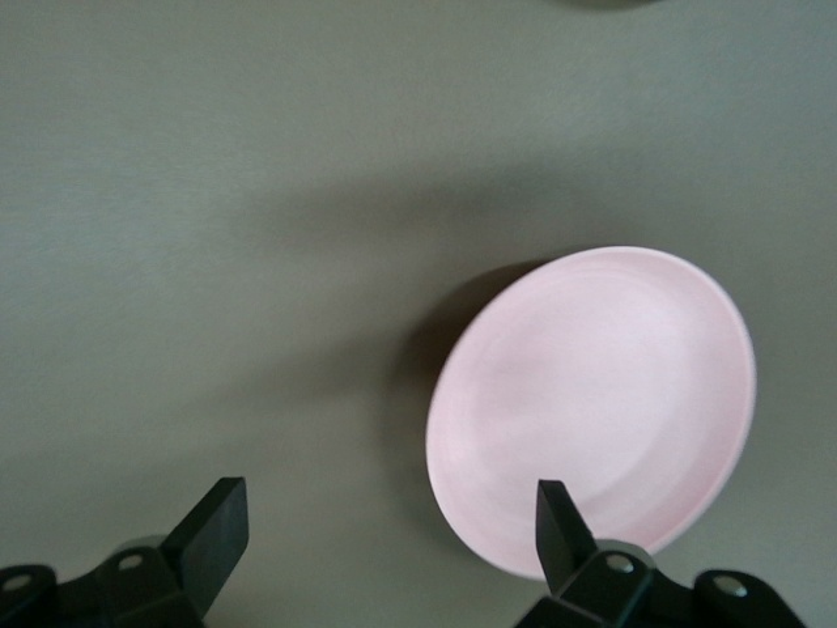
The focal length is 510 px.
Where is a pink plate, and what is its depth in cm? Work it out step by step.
Position in the image: (603, 378)
Opposite edges: (426, 446), (754, 370)
Size in pixels = √((754 − 426)² + (446 − 370)²) = 337 px
Physical size ≈ 19.7 cm
Depth = focal length × physical size ÷ size in pixels = 510 × 19.7 ÷ 337 = 29.8 cm
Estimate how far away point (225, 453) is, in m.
0.272
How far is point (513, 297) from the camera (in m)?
0.272
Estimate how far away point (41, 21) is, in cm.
21.8
